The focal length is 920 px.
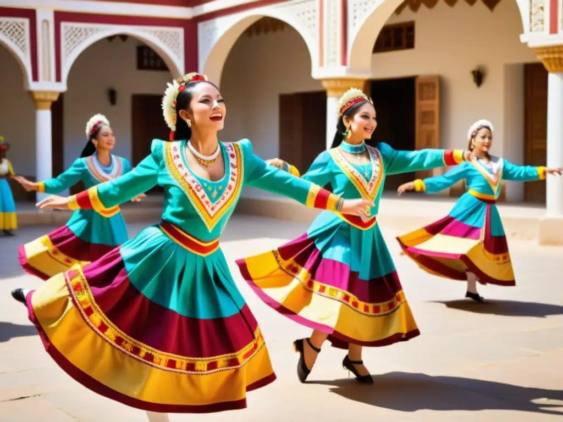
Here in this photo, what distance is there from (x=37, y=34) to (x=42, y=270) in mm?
8722

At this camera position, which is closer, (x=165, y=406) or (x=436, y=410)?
(x=165, y=406)

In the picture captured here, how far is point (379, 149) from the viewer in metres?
4.73

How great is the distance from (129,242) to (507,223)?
7993mm

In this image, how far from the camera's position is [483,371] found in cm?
468

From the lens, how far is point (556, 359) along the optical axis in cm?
490

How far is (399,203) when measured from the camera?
44.0ft

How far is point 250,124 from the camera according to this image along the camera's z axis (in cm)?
1877

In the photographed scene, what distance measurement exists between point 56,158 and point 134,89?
2.05 metres

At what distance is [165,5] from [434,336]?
35.3ft

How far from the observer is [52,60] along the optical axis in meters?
14.3

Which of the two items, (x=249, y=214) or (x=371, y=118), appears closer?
(x=371, y=118)

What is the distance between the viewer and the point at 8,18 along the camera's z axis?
13992mm

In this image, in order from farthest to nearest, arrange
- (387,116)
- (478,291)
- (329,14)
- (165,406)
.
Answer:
(387,116) → (329,14) → (478,291) → (165,406)

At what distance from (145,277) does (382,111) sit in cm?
1520

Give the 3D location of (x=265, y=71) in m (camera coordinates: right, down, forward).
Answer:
(-0.31, -2.75, 18.17)

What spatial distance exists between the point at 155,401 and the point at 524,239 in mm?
8137

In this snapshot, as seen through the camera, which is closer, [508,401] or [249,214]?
[508,401]

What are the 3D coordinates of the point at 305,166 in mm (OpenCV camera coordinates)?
(477, -864, 18031)

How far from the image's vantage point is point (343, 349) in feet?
16.3

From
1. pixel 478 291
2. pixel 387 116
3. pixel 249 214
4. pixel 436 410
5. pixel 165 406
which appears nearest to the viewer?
pixel 165 406

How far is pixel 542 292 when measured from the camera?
285 inches

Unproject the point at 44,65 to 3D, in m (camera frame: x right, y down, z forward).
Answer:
(-3.65, -2.24, 14.23)
